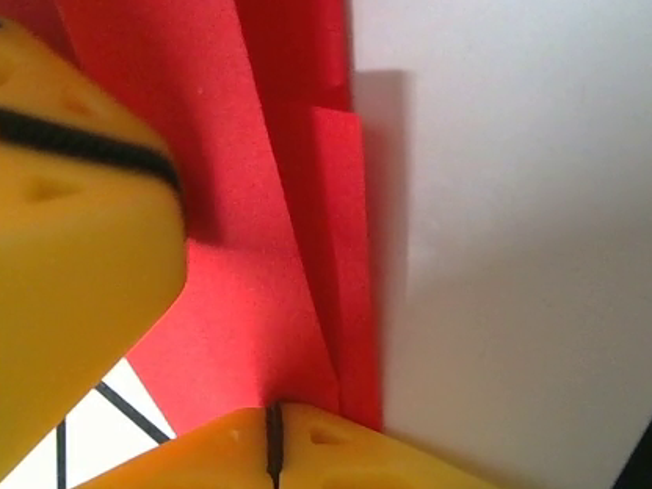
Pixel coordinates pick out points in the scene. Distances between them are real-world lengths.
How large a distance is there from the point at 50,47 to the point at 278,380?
0.196 feet

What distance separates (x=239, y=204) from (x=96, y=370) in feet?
0.083

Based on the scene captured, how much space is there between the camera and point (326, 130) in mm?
70

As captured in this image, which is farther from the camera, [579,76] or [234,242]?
[234,242]

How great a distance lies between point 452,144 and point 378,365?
31mm

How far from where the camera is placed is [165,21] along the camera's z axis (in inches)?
2.60

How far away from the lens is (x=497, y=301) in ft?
0.225

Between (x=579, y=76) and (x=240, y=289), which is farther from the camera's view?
(x=240, y=289)

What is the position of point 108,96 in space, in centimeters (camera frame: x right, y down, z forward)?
(-2.8, -1.9, 7.6)

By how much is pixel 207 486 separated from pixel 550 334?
41mm

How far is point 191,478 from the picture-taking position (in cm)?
7.1

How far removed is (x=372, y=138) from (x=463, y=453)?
1.55 inches

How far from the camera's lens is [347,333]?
80 mm

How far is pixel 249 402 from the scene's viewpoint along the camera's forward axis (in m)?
0.092

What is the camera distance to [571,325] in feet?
0.213

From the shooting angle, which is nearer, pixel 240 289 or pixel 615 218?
pixel 615 218

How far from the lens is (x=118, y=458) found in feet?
0.424

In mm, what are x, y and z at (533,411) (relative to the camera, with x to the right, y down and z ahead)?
(22, 18, 71)

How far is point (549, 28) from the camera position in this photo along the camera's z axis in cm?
5.7

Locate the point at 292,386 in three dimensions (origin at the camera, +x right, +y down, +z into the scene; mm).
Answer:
(-5, 20, 87)
